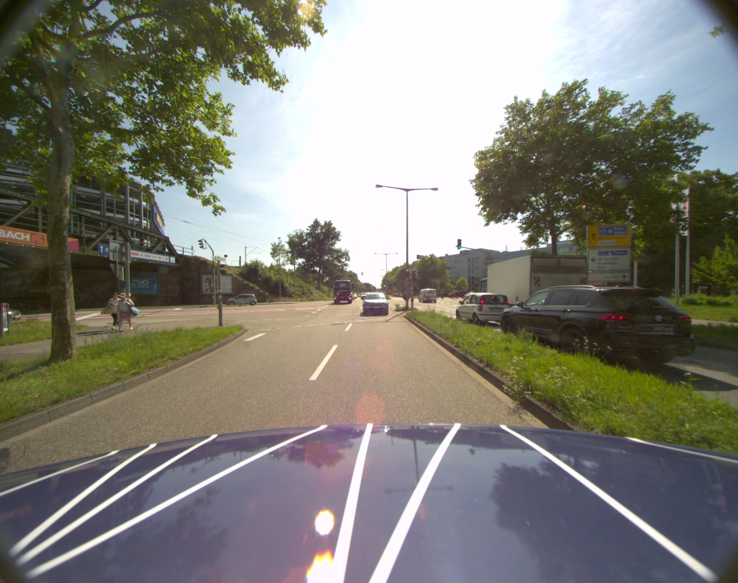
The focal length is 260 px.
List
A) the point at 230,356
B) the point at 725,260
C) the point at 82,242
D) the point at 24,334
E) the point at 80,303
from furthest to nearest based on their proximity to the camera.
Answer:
the point at 80,303
the point at 82,242
the point at 725,260
the point at 24,334
the point at 230,356

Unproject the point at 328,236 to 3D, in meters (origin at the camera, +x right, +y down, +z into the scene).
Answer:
(-10.84, -15.07, 67.41)

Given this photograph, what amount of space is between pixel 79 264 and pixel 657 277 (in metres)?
77.1

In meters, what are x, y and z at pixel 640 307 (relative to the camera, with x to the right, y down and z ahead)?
(5.19, 0.25, 4.99)

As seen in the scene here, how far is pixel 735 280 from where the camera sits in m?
13.3

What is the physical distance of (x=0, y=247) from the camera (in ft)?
65.6

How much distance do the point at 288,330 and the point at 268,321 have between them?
15.2 ft

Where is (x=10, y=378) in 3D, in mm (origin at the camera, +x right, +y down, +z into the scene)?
(-6848, 1599, 4924)

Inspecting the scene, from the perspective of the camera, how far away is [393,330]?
11407 millimetres

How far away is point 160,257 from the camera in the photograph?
30188 millimetres

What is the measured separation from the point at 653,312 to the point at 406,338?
19.9 feet

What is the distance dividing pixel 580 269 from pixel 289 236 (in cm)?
6567

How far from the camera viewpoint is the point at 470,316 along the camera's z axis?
40.3ft

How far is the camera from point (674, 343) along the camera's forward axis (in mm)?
4609

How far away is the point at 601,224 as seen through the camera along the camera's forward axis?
1564 cm

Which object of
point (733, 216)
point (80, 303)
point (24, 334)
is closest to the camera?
point (24, 334)

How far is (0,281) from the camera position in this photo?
83.9ft

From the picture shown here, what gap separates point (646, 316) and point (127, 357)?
35.2 ft

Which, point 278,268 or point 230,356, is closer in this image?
point 230,356

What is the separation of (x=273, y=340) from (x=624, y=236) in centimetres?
1733

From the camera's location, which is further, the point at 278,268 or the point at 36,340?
the point at 278,268

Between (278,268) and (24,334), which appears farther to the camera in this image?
(278,268)

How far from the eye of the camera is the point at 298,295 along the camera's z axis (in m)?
45.0
